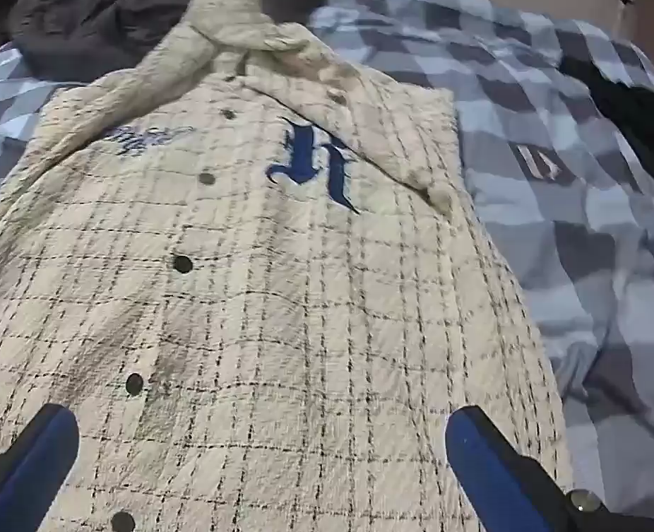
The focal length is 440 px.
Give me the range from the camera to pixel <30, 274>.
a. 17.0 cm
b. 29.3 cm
b
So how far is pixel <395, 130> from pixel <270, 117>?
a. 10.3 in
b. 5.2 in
b
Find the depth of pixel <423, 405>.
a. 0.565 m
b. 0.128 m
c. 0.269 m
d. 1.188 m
c
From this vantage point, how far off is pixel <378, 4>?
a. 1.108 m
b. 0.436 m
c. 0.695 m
c
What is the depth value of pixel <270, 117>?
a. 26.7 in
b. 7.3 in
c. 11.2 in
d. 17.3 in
d
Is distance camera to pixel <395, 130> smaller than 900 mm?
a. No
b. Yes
b
